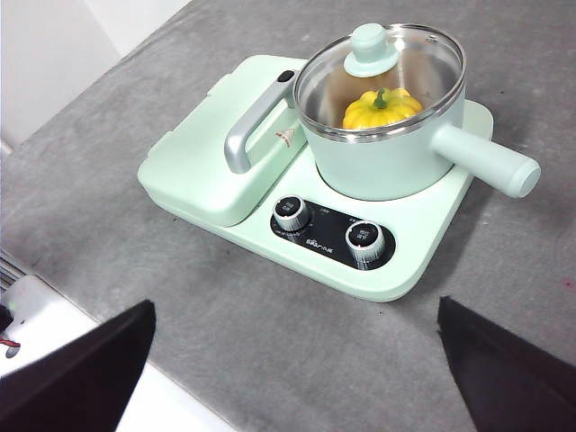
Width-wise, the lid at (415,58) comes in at 9.7 cm.
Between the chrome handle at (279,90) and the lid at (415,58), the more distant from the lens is the chrome handle.
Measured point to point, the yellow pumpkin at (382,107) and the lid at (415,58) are 5.2 cm apart.
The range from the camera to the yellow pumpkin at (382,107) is 40.2 cm.
